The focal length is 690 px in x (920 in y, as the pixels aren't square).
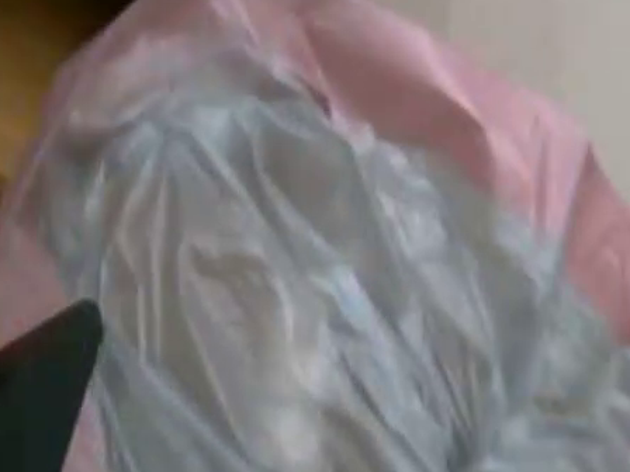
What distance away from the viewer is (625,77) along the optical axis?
2.434ft

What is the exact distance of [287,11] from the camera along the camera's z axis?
0.543 ft

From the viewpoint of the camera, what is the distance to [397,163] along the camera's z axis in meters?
0.175

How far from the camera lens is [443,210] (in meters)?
0.177

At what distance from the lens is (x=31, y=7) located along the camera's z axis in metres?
0.497

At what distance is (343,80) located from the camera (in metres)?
0.170

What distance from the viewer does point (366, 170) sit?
17.0 centimetres

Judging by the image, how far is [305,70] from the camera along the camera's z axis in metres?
0.167

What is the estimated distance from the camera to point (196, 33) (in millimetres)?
159
